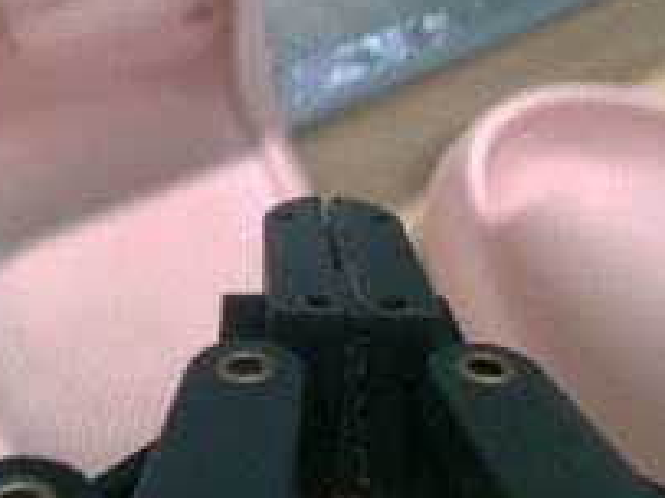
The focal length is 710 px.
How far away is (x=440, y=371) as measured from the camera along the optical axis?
0.251 ft

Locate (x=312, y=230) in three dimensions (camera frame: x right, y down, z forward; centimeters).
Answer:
(-0.3, -0.3, 10.5)

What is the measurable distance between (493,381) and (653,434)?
7.6 cm

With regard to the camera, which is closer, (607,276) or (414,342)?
(414,342)

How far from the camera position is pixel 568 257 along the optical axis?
154mm

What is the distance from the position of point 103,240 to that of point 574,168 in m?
0.130

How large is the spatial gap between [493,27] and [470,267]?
0.139 metres

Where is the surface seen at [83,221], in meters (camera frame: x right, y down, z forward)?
(-0.063, -0.007, 0.175)

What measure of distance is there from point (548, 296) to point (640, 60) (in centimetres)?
16.9

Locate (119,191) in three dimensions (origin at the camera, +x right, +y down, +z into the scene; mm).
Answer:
(-56, -15, 182)

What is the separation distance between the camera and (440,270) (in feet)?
0.628

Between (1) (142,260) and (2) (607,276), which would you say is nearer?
(2) (607,276)

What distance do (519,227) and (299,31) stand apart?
0.462 feet

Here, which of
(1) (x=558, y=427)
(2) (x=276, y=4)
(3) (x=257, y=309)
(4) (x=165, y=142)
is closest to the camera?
(1) (x=558, y=427)

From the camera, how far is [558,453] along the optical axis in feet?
0.211

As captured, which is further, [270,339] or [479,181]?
[479,181]

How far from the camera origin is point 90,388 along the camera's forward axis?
14.4cm

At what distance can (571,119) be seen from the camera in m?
0.201

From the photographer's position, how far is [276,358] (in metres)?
0.076

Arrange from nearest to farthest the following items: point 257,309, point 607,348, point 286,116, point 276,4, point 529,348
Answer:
point 257,309 < point 607,348 < point 529,348 < point 286,116 < point 276,4

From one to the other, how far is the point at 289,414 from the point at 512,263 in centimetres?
10.9

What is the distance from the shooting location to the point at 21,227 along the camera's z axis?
172 millimetres

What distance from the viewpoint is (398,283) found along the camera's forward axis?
0.298 ft
